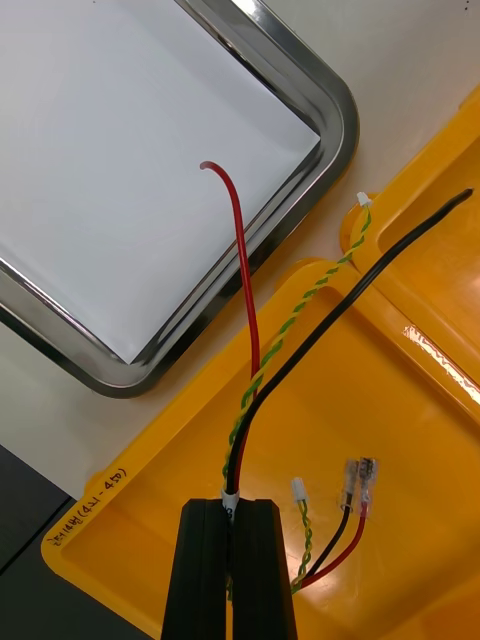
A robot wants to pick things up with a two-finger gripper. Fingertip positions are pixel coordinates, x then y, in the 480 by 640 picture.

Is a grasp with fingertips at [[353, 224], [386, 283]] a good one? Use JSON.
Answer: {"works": true}

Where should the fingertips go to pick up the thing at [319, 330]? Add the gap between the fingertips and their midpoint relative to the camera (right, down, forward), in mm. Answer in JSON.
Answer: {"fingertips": [[345, 238], [376, 284]], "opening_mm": 30, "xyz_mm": [68, -30, 206]}

